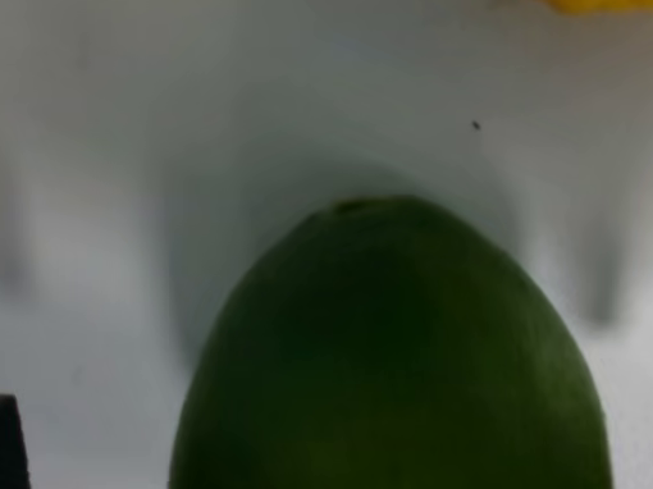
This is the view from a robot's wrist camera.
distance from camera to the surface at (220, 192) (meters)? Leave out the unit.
0.140
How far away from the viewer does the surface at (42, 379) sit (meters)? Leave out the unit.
0.161
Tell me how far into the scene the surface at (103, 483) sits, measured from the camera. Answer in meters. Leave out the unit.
0.170
